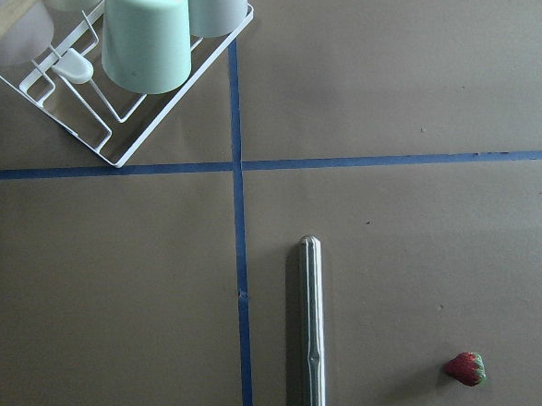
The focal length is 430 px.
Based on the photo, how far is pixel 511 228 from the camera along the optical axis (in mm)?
464

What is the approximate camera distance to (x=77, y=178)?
1.440ft

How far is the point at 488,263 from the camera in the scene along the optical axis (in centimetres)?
45.7

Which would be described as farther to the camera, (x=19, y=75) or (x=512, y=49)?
(x=512, y=49)

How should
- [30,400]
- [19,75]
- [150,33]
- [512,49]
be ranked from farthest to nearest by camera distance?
1. [512,49]
2. [19,75]
3. [30,400]
4. [150,33]

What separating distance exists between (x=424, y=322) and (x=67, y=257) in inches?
14.45

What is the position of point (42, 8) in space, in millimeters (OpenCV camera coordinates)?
(-194, -165, 362)

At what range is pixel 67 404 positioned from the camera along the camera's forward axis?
410mm

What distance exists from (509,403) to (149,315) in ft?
1.237

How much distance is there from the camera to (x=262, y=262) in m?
0.441

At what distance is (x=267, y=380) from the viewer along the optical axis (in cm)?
42.6

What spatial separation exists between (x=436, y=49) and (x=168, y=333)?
0.423 metres

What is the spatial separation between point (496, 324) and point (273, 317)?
234 mm

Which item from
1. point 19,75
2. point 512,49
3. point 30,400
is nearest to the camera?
point 30,400

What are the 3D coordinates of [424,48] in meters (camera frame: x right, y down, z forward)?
(0.174, -0.175, 0.485)

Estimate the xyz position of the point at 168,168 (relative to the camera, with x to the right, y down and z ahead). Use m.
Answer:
(-0.107, -0.036, 0.447)

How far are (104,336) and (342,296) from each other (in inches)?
9.40

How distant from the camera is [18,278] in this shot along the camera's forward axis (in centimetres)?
42.2

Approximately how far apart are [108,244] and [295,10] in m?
0.323

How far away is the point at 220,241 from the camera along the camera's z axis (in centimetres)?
44.1

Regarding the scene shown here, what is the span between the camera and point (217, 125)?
17.97 inches

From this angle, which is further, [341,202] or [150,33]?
[341,202]
